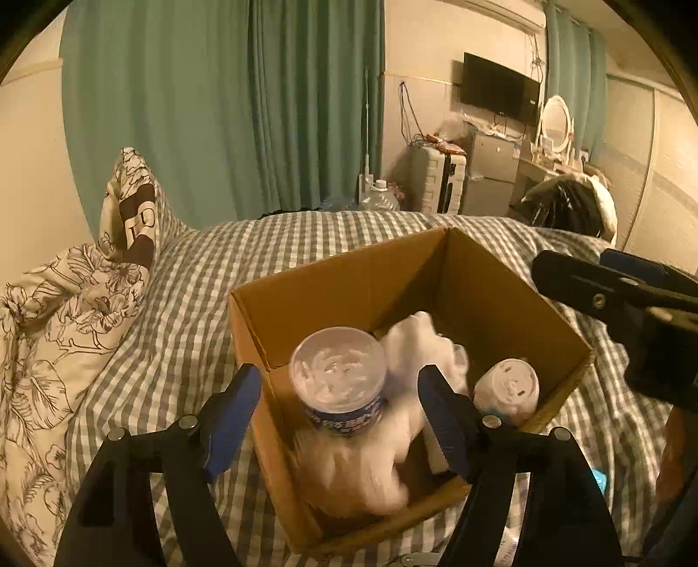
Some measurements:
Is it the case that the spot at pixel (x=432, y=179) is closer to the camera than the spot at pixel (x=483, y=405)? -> no
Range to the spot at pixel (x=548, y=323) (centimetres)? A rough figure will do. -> 16 cm
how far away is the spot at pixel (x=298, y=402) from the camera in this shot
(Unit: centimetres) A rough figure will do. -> 22 cm
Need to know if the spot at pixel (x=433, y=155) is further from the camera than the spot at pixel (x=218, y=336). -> yes
